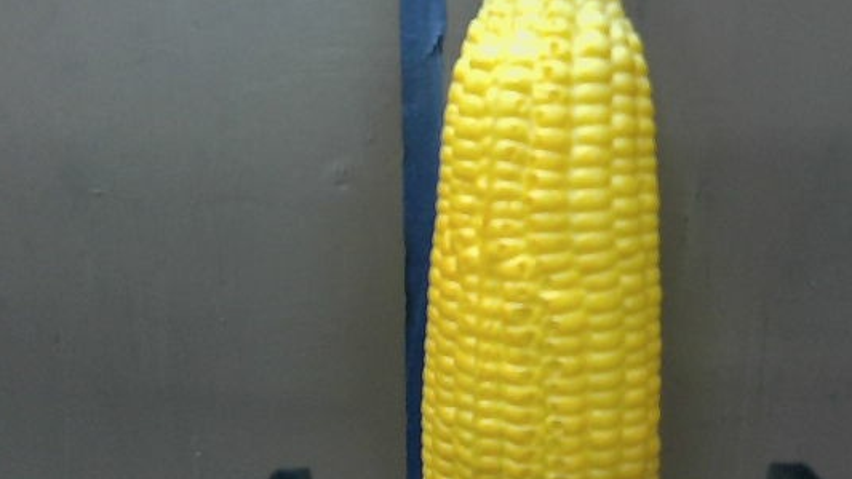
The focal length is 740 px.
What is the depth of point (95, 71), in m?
0.185
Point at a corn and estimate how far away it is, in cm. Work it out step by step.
Position in the image: (541, 398)
Edge pixels: (435, 227), (655, 230)
Size in pixels = sqrt((655 - 435)**2 + (230 - 227)**2) = 220 px
Physical size ~ 4.3 cm
Depth = focal length * physical size / size in pixels = 740 * 4.3 / 220 = 14.5 cm
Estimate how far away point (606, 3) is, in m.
0.138
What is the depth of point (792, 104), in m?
0.161
